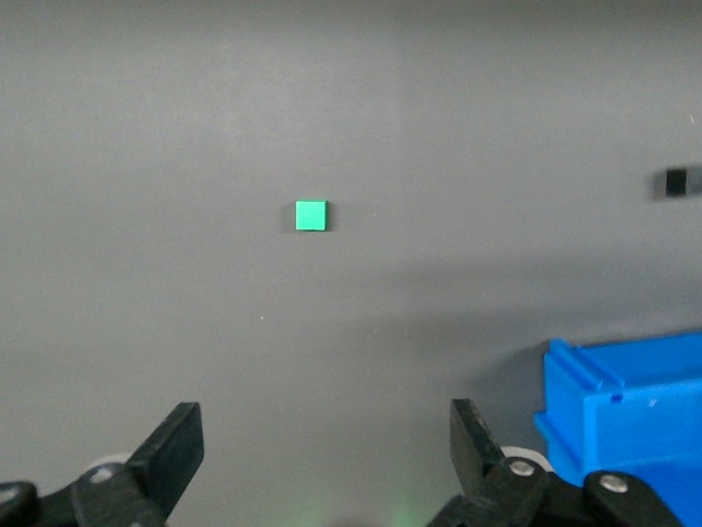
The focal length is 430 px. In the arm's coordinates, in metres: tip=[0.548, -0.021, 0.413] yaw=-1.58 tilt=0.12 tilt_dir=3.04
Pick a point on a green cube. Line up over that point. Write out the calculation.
Green cube: at (310, 211)
Going straight down, the gripper lands at: (349, 252)
Gap right in the image ~ -0.047 m
Gap up in the image ~ 0.058 m
Image right, in the arm's axes = (cos(yaw), sin(yaw)) = (cos(-1.58), sin(-1.58)) = (-0.009, -1.000)
Image up, in the arm's axes = (-sin(yaw), cos(yaw)) = (1.000, -0.009)
Move = gap right * image right + gap up * image up = -0.047 * (-0.009, -1.000) + 0.058 * (1.000, -0.009) = (0.058, 0.046) m
Goal = tip + move = (0.548, -0.021) + (0.058, 0.046) = (0.606, 0.025) m
Distance to move = sqrt(0.058**2 + 0.046**2) = 0.074 m
Already lined up (within 0.02 m)? 0.074 >= 0.02, so no
